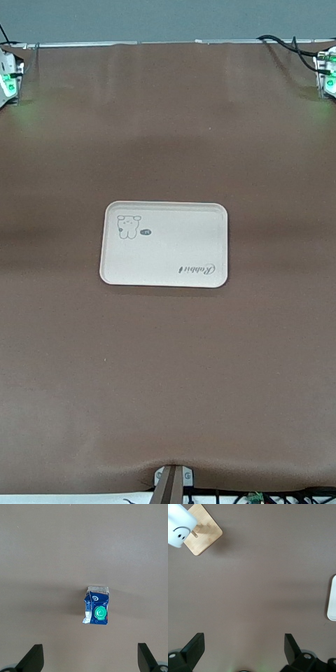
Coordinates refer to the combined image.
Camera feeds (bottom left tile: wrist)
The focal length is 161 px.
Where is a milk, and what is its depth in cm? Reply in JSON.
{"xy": [97, 610], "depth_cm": 41.2}
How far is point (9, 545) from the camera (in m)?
0.583
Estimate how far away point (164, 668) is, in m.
0.102
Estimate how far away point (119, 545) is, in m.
0.585
